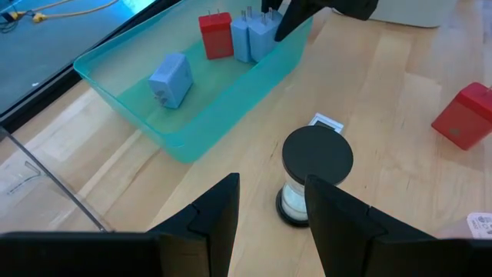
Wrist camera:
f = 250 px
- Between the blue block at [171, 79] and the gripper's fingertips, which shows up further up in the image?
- the blue block at [171, 79]
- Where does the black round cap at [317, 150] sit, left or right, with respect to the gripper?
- right
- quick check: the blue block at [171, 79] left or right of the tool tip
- left
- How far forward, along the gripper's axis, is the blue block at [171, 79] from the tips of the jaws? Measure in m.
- 0.211 m
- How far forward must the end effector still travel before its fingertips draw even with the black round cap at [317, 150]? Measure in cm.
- 5.7 cm
